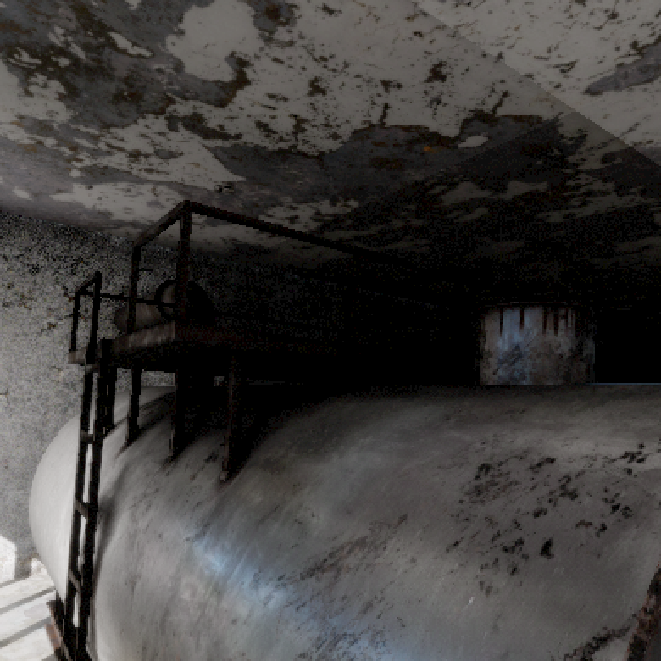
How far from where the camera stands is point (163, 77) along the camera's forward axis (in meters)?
6.11

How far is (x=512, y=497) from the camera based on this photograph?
1834 mm

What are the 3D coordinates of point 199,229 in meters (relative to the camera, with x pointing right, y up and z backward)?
(-2.54, 1.94, -11.19)

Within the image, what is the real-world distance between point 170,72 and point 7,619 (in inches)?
325

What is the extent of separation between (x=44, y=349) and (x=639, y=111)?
10.7 meters

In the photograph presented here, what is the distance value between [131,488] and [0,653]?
4954 millimetres

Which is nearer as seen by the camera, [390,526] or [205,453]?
[390,526]

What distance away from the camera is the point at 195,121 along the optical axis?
6.96 metres

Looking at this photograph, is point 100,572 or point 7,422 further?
point 7,422

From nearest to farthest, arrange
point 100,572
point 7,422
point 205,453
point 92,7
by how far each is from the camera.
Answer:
1. point 205,453
2. point 100,572
3. point 92,7
4. point 7,422

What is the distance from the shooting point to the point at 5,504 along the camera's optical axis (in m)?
10.4

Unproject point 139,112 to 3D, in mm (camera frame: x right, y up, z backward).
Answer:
(-2224, 2543, -6884)

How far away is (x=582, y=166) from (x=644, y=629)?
7139mm

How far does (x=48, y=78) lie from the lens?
6348mm

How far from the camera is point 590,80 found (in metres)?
5.45

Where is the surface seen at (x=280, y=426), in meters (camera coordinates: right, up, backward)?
(-0.32, -0.66, -3.66)

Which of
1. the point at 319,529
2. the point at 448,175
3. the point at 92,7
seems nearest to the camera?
the point at 319,529

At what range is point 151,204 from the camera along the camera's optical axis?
9957 millimetres

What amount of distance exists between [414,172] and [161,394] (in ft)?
15.1

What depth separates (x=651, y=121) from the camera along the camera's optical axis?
603 cm

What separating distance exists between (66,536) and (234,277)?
336 inches

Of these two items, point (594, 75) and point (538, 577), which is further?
point (594, 75)

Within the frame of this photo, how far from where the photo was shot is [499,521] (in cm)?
177
